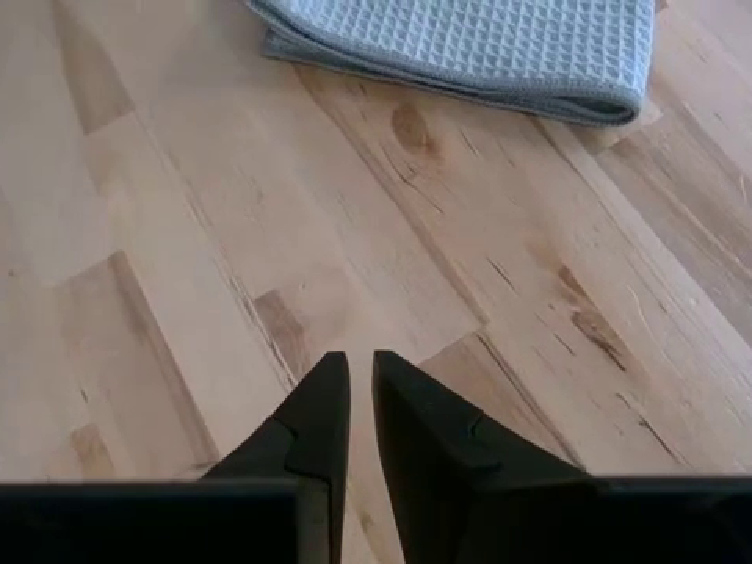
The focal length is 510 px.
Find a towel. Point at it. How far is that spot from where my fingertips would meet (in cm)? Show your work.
Where the fingertips would meet: at (363, 371), depth: about 10.9 cm
Towel: at (547, 57), depth: about 24.6 cm
Ahead = object depth - fingertip depth = 24.6 - 10.9 = 13.7 cm
Right of the fingertips: about 10.3 cm
Down from the fingertips: about -12.8 cm
Total distance = sqrt(ahead^2 + right^2 + down^2) = sqrt(13.7^2 + 10.3^2 + (-12.8)^2) = 21.4 cm
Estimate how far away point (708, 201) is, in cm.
23.2
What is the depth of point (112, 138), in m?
0.27
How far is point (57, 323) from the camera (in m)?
0.24
